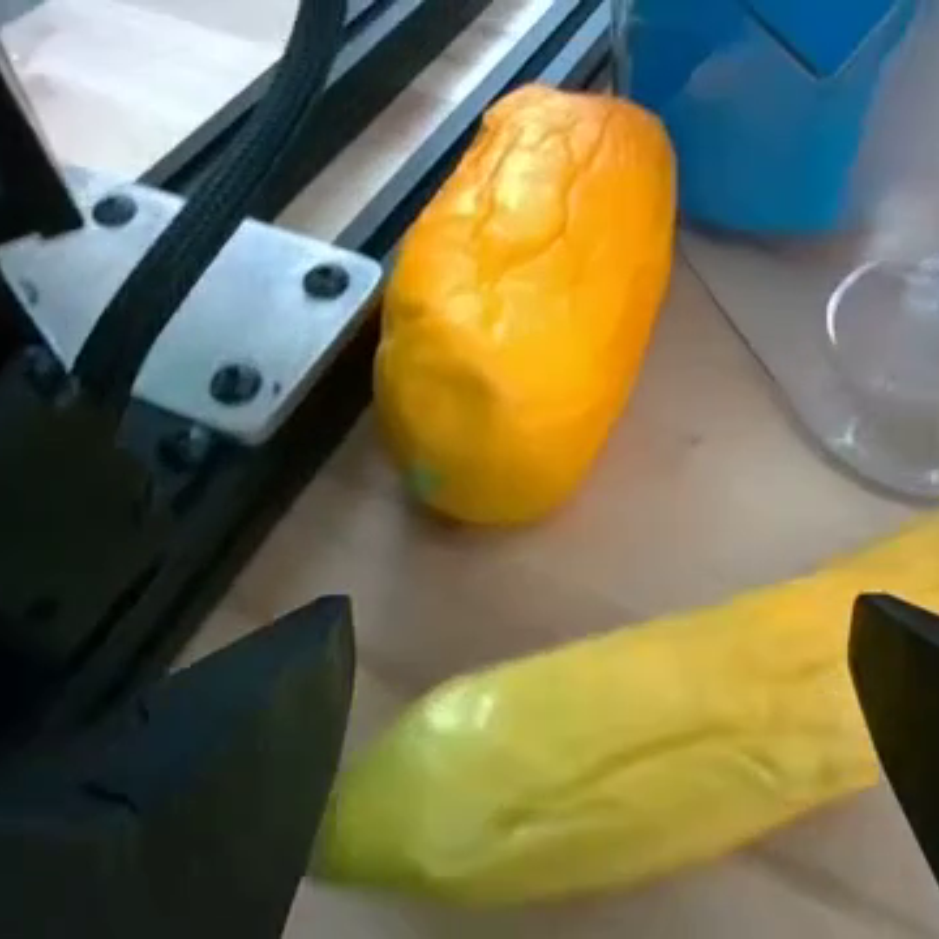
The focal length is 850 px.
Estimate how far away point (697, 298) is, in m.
0.21
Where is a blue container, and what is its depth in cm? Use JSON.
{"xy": [752, 69], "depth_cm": 18.7}
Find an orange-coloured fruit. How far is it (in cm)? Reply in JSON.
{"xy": [528, 285], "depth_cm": 13.8}
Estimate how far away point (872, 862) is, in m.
0.14
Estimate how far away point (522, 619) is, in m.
0.16
